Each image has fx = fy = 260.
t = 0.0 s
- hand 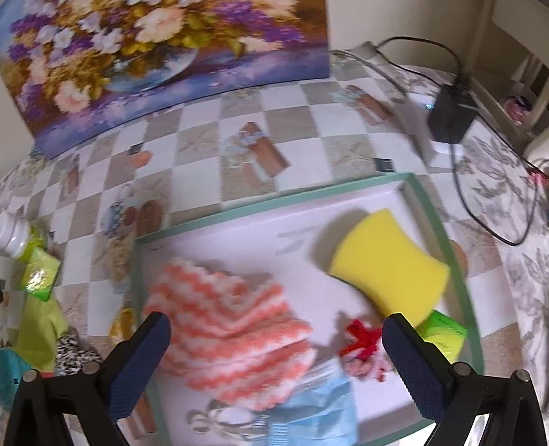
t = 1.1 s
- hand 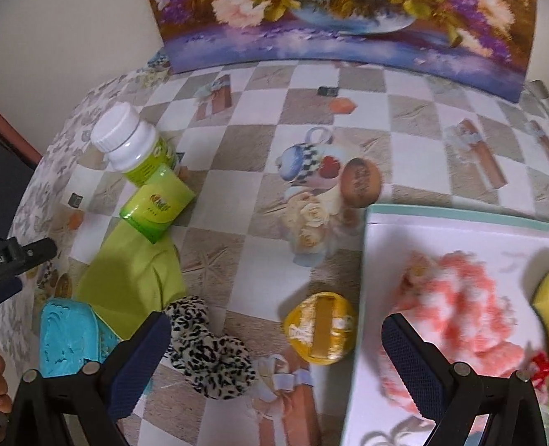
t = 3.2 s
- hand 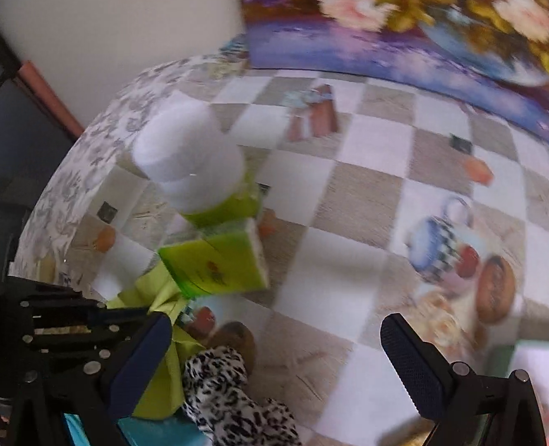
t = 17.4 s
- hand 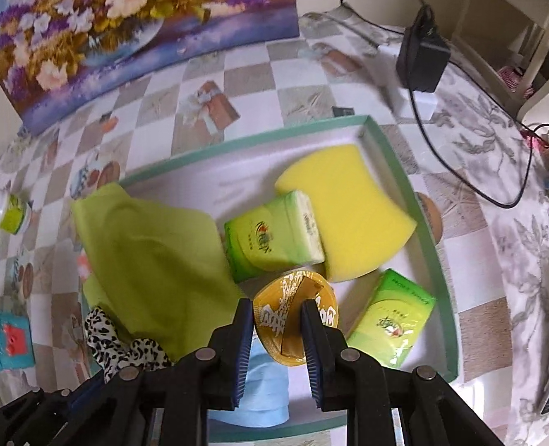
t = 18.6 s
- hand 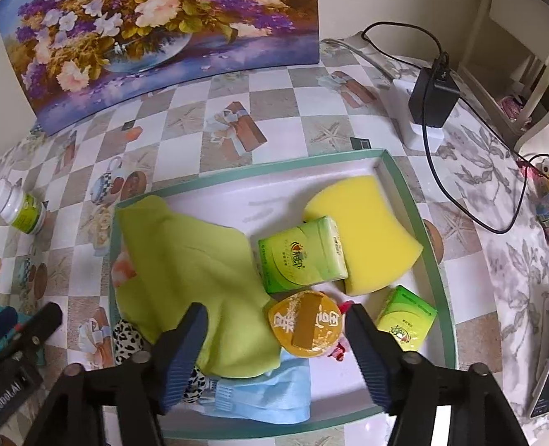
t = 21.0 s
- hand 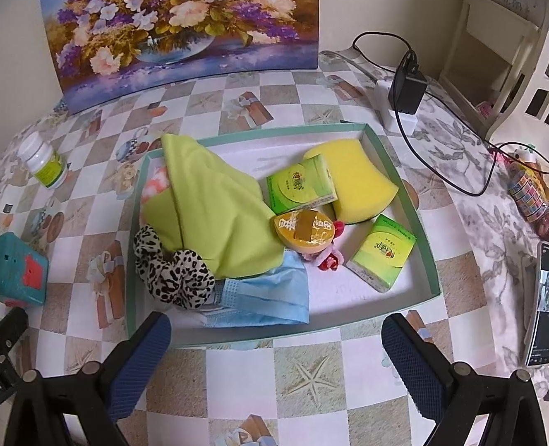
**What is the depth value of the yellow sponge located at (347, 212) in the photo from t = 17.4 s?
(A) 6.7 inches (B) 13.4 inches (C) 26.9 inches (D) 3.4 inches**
A

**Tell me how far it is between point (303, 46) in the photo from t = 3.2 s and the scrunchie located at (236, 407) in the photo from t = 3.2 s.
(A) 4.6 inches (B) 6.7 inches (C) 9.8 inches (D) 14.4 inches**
D

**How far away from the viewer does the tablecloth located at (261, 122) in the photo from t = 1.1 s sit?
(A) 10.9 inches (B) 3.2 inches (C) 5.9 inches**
A

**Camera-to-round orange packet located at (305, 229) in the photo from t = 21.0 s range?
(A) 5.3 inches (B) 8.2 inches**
B

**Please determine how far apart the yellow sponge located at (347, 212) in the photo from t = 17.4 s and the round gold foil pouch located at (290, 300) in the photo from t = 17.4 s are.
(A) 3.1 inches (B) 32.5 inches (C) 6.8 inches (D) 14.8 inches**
A

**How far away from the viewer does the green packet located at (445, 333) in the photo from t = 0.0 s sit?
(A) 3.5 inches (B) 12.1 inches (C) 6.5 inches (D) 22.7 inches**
C

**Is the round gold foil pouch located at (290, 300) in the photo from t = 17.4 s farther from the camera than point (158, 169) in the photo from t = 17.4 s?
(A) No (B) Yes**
A

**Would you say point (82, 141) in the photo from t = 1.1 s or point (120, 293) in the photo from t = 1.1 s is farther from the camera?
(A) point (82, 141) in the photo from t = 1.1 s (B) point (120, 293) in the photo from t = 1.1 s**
A

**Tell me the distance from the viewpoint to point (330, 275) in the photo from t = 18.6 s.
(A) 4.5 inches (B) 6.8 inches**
B

